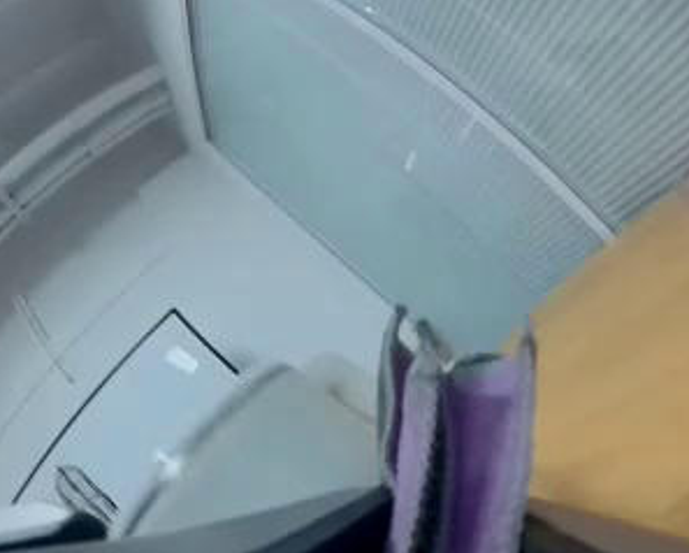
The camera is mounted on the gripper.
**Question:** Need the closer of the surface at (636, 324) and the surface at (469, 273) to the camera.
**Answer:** The surface at (636, 324).

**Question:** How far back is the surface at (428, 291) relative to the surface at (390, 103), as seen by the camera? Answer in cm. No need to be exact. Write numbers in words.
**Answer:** Forty-seven centimetres.

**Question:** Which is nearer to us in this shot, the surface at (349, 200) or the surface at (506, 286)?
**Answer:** The surface at (506, 286).

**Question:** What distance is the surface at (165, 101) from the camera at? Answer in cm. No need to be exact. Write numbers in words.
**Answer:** One hundred eighty-eight centimetres.

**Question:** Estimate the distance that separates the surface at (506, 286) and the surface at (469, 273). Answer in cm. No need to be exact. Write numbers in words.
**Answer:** Fourteen centimetres.

